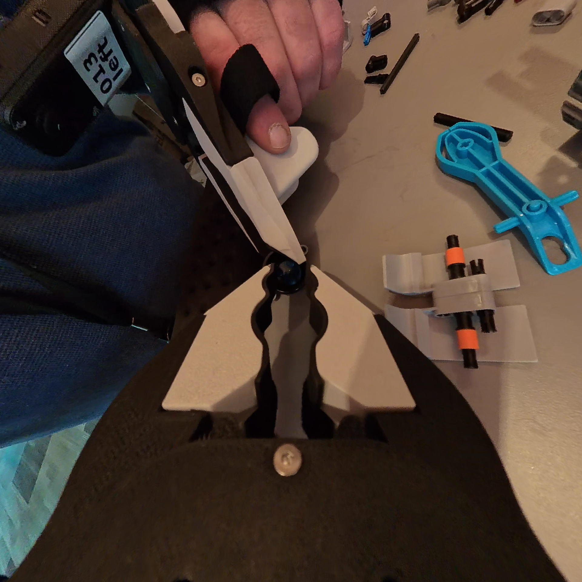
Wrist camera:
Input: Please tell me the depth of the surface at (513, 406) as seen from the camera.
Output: About 3.9 inches.
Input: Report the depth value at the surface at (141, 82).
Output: 6.9 inches or so.
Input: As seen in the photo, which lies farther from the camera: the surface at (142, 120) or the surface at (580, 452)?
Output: My answer is the surface at (142, 120).
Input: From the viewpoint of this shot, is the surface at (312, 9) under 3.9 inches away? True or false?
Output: False
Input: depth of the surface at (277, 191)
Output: Somewhere near 5.4 inches.
